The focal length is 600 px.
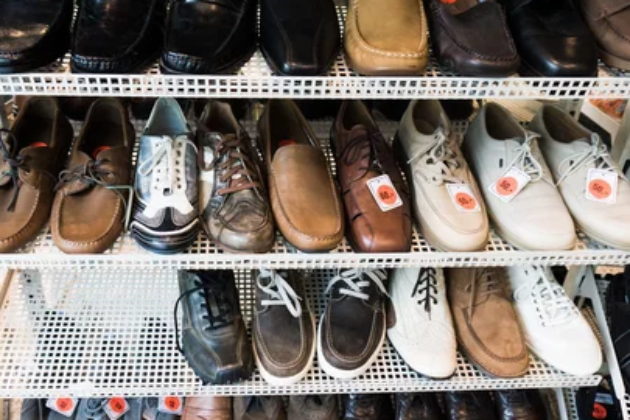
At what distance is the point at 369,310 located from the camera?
129 cm

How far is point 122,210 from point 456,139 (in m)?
0.70

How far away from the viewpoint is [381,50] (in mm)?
934

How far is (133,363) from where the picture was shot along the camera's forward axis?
129 cm

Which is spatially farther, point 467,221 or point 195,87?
point 467,221

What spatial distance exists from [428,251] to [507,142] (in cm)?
29

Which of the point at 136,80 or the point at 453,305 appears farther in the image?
the point at 453,305

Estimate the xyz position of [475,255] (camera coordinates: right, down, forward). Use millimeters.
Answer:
(288, 83, 1111)

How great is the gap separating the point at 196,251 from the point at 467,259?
0.49m

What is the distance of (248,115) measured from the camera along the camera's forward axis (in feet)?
4.90

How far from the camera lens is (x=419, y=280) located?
132cm

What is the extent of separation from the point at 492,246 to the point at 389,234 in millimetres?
207

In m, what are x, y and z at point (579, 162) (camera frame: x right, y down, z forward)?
(0.52, -0.09, 1.22)

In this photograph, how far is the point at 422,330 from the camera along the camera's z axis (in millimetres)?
1276

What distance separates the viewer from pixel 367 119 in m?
1.29

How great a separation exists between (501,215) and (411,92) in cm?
35

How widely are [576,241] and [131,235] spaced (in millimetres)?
823

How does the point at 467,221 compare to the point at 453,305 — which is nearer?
the point at 467,221

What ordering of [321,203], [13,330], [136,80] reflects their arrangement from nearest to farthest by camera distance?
1. [136,80]
2. [321,203]
3. [13,330]

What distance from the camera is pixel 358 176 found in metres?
1.16

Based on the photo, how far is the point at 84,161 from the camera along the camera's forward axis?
3.77ft

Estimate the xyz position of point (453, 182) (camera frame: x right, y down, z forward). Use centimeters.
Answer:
(27, -5, 118)

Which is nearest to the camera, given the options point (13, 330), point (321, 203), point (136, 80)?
point (136, 80)
